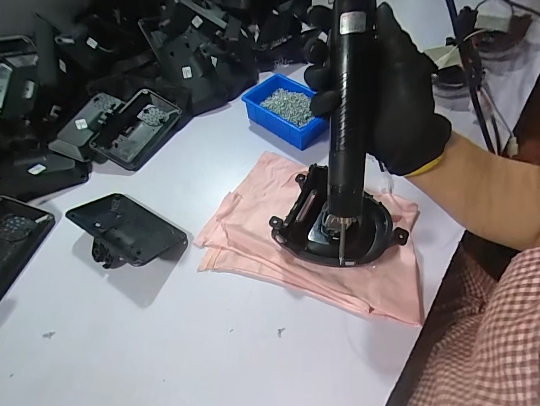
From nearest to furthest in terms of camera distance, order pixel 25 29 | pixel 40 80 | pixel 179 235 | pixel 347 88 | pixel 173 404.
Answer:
1. pixel 347 88
2. pixel 173 404
3. pixel 179 235
4. pixel 40 80
5. pixel 25 29

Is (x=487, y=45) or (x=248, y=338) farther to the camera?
(x=487, y=45)

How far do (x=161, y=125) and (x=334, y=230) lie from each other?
39.7cm

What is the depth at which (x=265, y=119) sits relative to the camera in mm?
546

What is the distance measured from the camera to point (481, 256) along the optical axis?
618mm

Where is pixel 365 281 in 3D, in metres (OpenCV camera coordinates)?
(0.118, 0.096, 0.384)

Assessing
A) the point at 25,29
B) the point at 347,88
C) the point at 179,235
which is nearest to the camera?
the point at 347,88

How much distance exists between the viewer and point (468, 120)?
1.781 feet

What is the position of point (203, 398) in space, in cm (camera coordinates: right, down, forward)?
(-7.0, 20.6, 33.0)

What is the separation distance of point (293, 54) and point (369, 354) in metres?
0.612

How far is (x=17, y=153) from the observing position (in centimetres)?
50.7

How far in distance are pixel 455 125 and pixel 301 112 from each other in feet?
0.931

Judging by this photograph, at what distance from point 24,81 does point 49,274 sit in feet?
1.263

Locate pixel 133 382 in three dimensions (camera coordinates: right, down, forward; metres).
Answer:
(-0.151, 0.199, 0.346)

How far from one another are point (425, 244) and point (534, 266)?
151 millimetres

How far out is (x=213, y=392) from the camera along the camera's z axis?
332 mm

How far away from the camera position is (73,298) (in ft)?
1.336

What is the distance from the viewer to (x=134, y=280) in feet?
1.366

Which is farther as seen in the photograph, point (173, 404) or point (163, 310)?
point (163, 310)

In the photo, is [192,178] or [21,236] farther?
[192,178]

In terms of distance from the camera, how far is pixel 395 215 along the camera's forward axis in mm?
426

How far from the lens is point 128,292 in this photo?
411 mm

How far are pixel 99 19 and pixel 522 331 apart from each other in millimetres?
802
